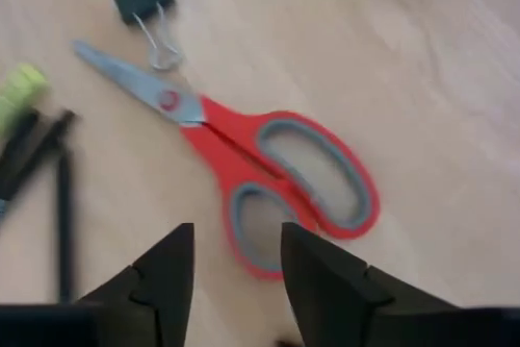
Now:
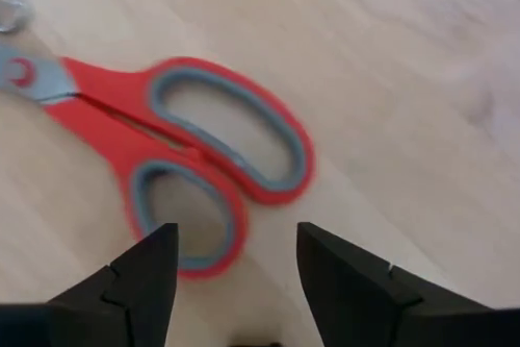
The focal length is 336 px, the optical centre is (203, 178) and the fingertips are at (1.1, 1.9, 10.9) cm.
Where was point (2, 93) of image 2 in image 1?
[153, 112]
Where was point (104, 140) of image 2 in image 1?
[218, 160]
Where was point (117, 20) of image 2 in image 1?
[244, 74]
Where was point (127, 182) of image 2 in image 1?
[228, 195]
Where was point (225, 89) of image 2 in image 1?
[316, 140]
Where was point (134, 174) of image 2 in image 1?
[235, 190]
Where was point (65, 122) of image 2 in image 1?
[192, 142]
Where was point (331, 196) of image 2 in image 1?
[387, 241]
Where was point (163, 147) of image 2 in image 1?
[261, 175]
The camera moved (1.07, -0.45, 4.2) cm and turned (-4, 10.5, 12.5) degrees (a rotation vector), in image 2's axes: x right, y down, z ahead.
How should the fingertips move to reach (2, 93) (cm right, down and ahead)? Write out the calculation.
Match in image 1: (153, 112)
Lens distortion: small
Without the rotation = (153, 112) rotated by (4, -10.5, -12.5) degrees = (70, 104)
Parallax in x = 70 - 2 = 68 px
Pixels from centre = 70 - 203 = -133 px
Depth = (focal length * move right - pixels from centre * move ahead) / parallax = (336 * 1.07 - (-133) * 4.2) / 68 = (359.52 - (-558.6)) / 68 = 918.12 / 68 = 13.5 cm
Right of the camera ≈ -8.2 cm
Down from the camera ≈ -3.5 cm
Offset = (right, down, depth) - fingertips = (-8.2, -3.5, 13.5) - (1.1, 1.9, 10.9) = (-9.3, -5.4, 2.6) cm
Between the fingers? no
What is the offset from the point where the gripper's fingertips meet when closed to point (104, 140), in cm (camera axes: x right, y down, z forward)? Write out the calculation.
Match in image 1: (218, 160)
Lens distortion: small
Without the rotation = (218, 160) rotated by (4, -10.5, -12.5) degrees = (150, 140)
Parallax in x = 150 - 104 = 46 px
Pixels from centre = 150 - 203 = -53 px
Depth = (focal length * move right - pixels from centre * move ahead) / parallax = (336 * 1.07 - (-53) * 4.2) / 46 = (359.52 - (-222.6)) / 46 = 582.12 / 46 = 12.7 cm
Right of the camera = (x - centre x) * depth / focal length = (104 - 203) * 12.7 / 336 = -3.7 cm
Down from the camera = (y - centre y) * depth / focal length = (140 - 178) * 12.7 / 336 = -1.4 cm
Offset = (right, down, depth) - fingertips = (-3.7, -1.4, 12.7) - (1.1, 1.9, 10.9) = (-4.8, -3.3, 1.8) cm
Between the fingers? no
